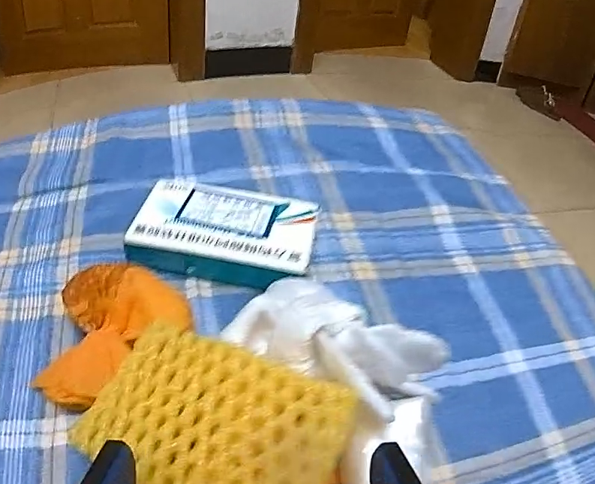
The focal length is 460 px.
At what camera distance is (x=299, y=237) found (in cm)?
22.2

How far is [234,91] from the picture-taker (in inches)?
65.47

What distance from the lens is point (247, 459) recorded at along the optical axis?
12.2 centimetres

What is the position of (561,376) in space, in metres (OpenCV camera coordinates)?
(0.141, 0.063, 0.206)

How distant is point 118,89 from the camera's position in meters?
1.626

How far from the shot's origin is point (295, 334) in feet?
0.506

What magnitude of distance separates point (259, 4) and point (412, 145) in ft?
5.000

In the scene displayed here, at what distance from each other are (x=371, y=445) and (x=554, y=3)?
102.54 inches

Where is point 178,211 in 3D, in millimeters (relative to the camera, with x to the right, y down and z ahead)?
(-59, -16, 227)

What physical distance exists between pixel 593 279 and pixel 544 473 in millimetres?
1260

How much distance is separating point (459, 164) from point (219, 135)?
17.8 centimetres

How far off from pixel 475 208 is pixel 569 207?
1419 mm

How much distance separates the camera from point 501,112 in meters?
1.946

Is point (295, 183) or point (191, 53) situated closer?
point (295, 183)

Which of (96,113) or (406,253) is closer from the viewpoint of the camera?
(406,253)

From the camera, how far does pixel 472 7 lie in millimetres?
1971

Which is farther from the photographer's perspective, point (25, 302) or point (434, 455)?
point (25, 302)

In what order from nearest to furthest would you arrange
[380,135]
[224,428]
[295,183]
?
[224,428]
[295,183]
[380,135]

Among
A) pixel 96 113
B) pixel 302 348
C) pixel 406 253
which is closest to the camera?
pixel 302 348

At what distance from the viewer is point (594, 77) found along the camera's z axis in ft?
7.485

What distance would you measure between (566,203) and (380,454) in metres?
1.655

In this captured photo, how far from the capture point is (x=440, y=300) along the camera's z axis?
23.2cm

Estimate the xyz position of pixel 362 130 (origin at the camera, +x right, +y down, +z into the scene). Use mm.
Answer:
(50, -86, 346)
